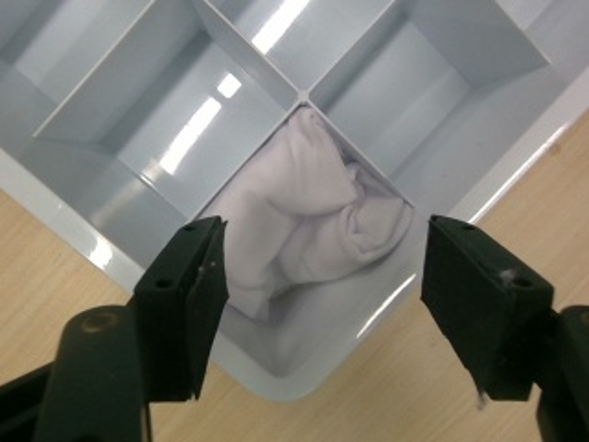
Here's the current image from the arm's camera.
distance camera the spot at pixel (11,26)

17.1 cm

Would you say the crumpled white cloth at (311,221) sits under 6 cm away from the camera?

No

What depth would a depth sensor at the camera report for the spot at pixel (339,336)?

12.7 cm

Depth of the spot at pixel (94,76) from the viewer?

13.7 cm

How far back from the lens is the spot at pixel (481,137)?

14.7 cm

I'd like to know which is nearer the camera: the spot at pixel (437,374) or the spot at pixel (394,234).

The spot at pixel (394,234)

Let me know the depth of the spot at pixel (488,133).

14.4 cm

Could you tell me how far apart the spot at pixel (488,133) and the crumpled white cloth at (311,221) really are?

7.1 cm

